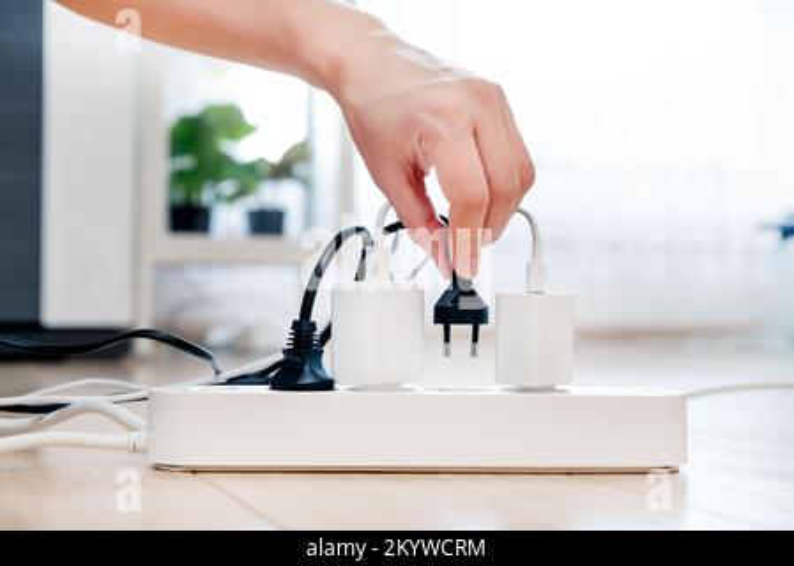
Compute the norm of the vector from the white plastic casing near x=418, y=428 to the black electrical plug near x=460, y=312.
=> It comes to 10.0 centimeters.
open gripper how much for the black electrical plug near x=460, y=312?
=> roughly 3.5 centimeters
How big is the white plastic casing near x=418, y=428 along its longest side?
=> 33.2 centimeters or so.
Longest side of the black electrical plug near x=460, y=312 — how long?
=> I'd guess 5.3 centimeters.
